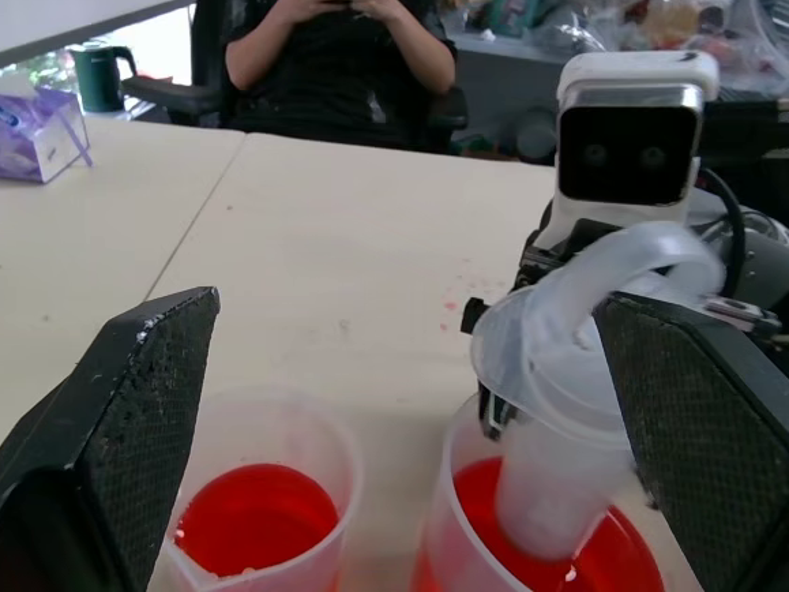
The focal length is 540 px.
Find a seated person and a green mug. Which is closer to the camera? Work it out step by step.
Seated person: at (339, 32), depth ≈ 104.4 cm
Green mug: at (100, 74), depth ≈ 138.8 cm
Depths: 104.4 < 138.8
Answer: seated person
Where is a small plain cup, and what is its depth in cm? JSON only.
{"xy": [266, 510], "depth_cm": 23.4}
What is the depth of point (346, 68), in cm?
105.8
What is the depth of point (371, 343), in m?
0.371
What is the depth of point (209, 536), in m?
0.218
